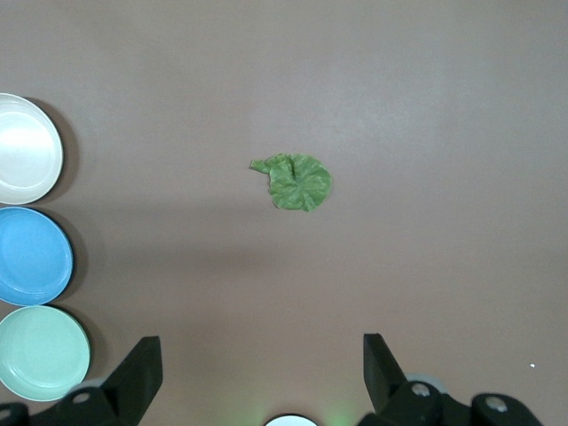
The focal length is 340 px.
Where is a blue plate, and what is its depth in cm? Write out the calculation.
Pixel: (36, 255)
Endpoints: (36, 211), (36, 304)
Apparent size = 304 − 211 = 93 px
True size ≈ 18.4 cm
Distance from the camera = focal length × true size ÷ apparent size = 340 × 18.4 ÷ 93 = 67.3 cm
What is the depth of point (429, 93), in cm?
59.6
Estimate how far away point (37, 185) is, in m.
0.639
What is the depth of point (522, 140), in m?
0.603
